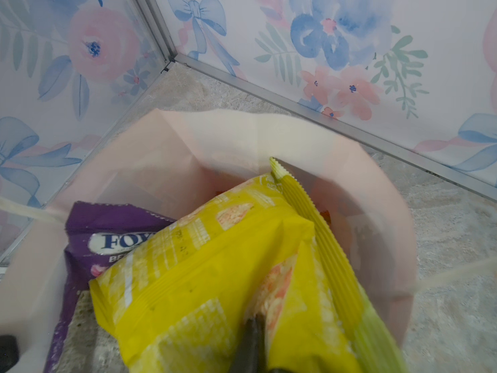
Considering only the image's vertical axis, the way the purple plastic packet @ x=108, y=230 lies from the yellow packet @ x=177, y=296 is up.
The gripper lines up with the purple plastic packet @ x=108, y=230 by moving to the left.
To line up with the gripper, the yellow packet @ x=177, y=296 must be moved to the right in this image.
